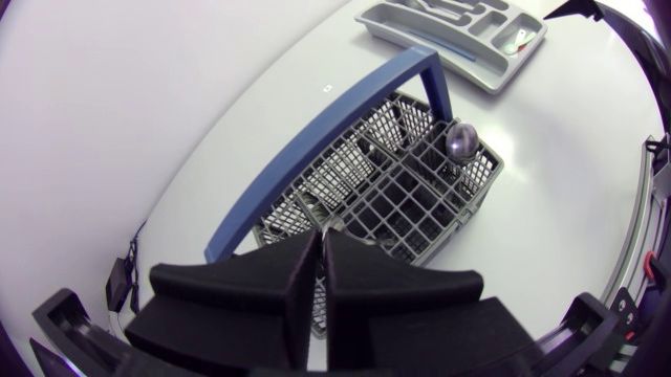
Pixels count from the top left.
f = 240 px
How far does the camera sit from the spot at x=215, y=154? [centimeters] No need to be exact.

~56 cm

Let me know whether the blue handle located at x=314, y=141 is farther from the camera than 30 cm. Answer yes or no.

no

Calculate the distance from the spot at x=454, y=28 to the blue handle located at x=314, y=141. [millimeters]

~402 mm

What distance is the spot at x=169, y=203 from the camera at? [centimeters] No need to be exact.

~59 cm

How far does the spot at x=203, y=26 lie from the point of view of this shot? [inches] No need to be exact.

~18 in

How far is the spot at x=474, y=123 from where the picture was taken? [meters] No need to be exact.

~0.30 m

